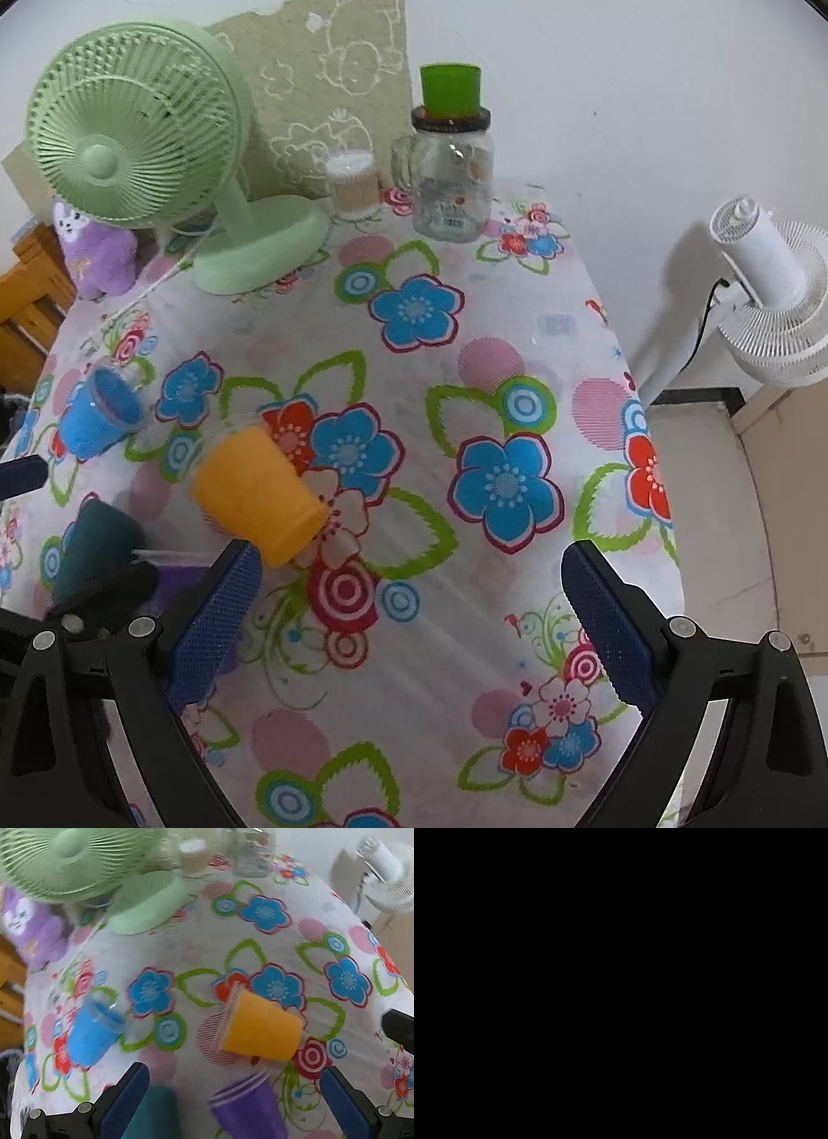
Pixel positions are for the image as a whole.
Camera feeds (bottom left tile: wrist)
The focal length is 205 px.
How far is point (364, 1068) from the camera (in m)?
0.225
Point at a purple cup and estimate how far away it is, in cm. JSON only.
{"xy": [248, 1117], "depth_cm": 15.9}
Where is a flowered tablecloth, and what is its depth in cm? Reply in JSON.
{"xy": [265, 960], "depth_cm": 28.4}
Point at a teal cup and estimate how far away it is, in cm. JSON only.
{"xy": [156, 1133], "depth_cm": 16.7}
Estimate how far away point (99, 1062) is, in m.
0.238
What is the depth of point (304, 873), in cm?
36.2
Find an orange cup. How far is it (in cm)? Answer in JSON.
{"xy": [261, 1029], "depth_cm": 19.2}
